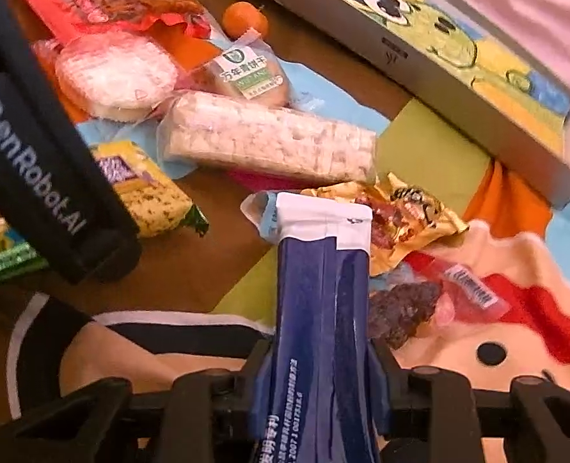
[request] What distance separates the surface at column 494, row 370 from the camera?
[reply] 192 mm
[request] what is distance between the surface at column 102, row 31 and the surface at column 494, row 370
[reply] 267 mm
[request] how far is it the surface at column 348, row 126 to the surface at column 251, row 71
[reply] 69 mm
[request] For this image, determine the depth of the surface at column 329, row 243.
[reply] 164 mm
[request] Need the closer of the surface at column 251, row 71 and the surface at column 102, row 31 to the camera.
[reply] The surface at column 102, row 31
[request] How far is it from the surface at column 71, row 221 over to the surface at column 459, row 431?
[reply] 76 mm
